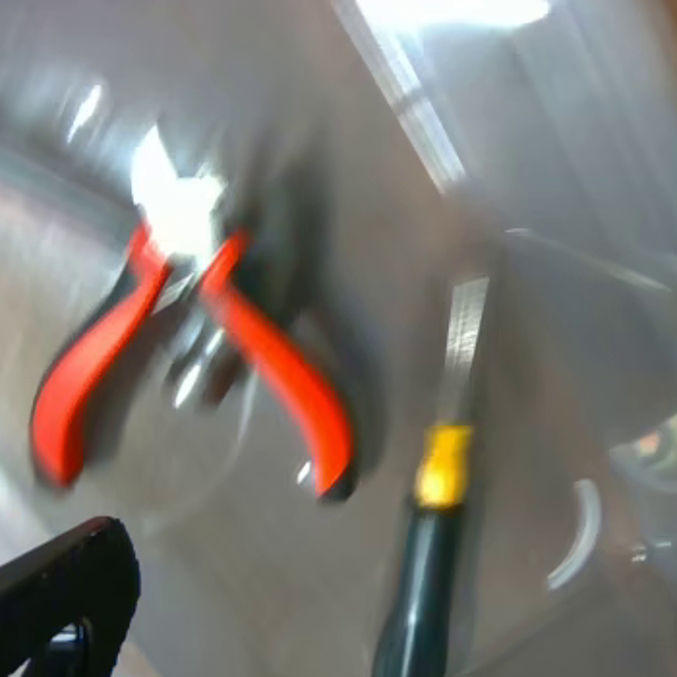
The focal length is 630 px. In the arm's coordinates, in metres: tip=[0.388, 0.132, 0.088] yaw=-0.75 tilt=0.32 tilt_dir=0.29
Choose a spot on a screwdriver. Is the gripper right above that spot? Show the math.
Screwdriver: at (426, 629)
Going straight down, the gripper lands at: (364, 402)
Gap right in the picture ≈ 0.018 m
Gap up in the picture ≈ -0.077 m
Picture right, in the arm's axes = (cos(yaw), sin(yaw)) = (cos(-0.75), sin(-0.75)) = (0.732, -0.682)
Picture up, in the arm's axes = (-sin(yaw), cos(yaw)) = (0.682, 0.732)
Move = gap right × picture right + gap up × picture up = 0.018 × (0.732, -0.682) + (-0.077) × (0.682, 0.732) = (-0.039, -0.069) m
Goal = tip + move = (0.388, 0.132) + (-0.039, -0.069) = (0.349, 0.063) m
Length of the move = √((-0.039)² + (-0.069)²) = 0.079 m
Lined up (within 0.02 m)? 0.079 ≥ 0.02, so no
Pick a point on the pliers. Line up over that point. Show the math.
Pliers: at (211, 265)
Going straight down, the gripper lands at: (364, 402)
Gap right in the picture ≈ -0.042 m
Gap up in the picture ≈ 0.043 m
Picture right, in the arm's axes = (cos(yaw), sin(yaw)) = (cos(-0.75), sin(-0.75)) = (0.732, -0.682)
Picture up, in the arm's axes = (-sin(yaw), cos(yaw)) = (0.682, 0.732)
Move = gap right × picture right + gap up × picture up = -0.042 × (0.732, -0.682) + 0.043 × (0.682, 0.732) = (-0.001, 0.060) m
Goal = tip + move = (0.388, 0.132) + (-0.001, 0.060) = (0.387, 0.192) m
Length of the move = √((-0.001)² + 0.060²) = 0.060 m
Lined up to begin with (within 0.02 m)? 0.060 ≥ 0.02, so no
